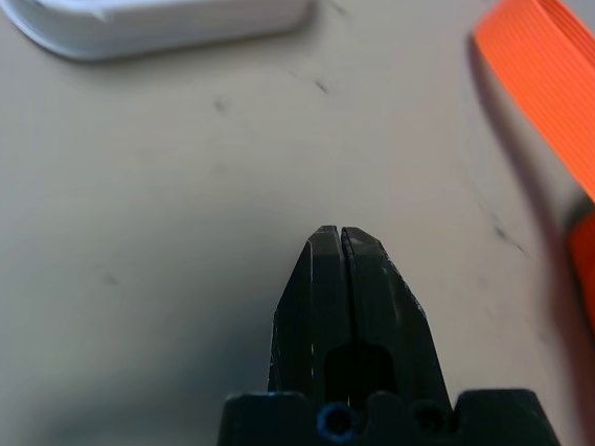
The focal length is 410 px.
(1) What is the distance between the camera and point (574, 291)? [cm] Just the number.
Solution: 19.7
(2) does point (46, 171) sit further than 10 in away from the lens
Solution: no
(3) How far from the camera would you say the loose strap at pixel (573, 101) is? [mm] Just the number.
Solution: 169
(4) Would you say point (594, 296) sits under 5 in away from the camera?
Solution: no
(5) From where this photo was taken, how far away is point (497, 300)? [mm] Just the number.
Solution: 177
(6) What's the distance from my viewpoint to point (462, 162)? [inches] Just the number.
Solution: 7.0
